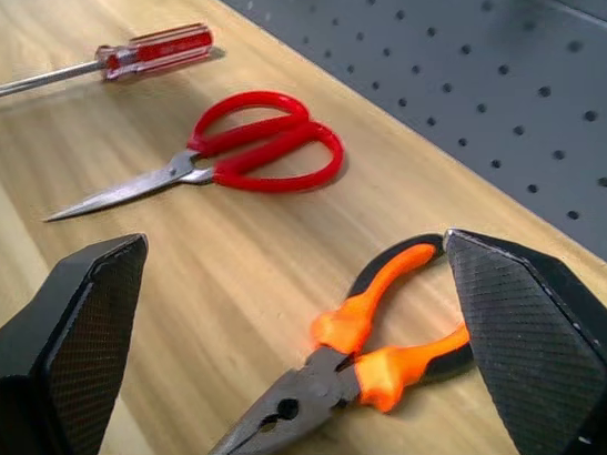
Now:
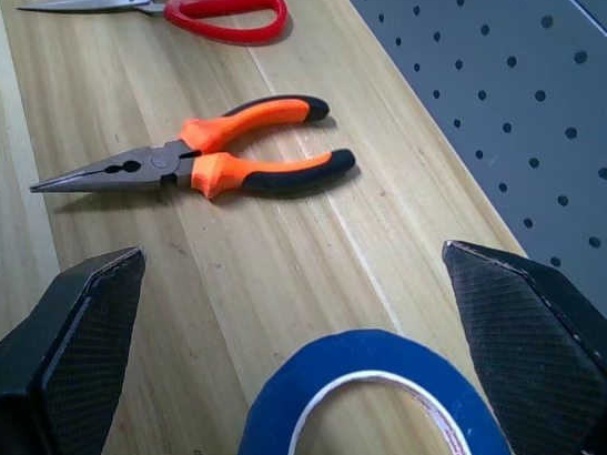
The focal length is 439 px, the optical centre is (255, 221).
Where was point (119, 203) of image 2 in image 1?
out of view
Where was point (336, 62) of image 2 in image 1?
[411, 181]
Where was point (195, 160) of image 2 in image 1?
[358, 369]
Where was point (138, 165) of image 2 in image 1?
[295, 404]
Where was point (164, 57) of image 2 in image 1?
[234, 230]
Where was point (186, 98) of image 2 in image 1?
[283, 275]
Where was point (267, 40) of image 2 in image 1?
[333, 177]
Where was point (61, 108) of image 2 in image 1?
[146, 340]
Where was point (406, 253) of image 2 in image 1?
out of view
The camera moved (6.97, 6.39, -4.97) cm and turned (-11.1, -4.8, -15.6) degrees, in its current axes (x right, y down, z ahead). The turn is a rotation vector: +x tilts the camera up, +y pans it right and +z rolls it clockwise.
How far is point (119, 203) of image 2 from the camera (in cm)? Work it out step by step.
Match in image 1: out of view, so can't triangulate
Estimated depth ≈ 21.4 cm
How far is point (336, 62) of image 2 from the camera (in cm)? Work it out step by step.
Match in image 1: (411, 181)
Lens distortion: small
Without the rotation = (411, 181) rotated by (11.1, 4.8, 15.6) degrees = (476, 143)
Disparity in x = 476 - 336 = 140 px
Pixels from centre = 476 - 255 = 221 px
Depth = (focal length · move right - pixels from centre · move ahead) / disparity = (439 · 6.97 - 221 · (-4.97)) / 140 = (3059.83 - (-1098.37)) / 140 = 4158.2 / 140 = 29.7 cm
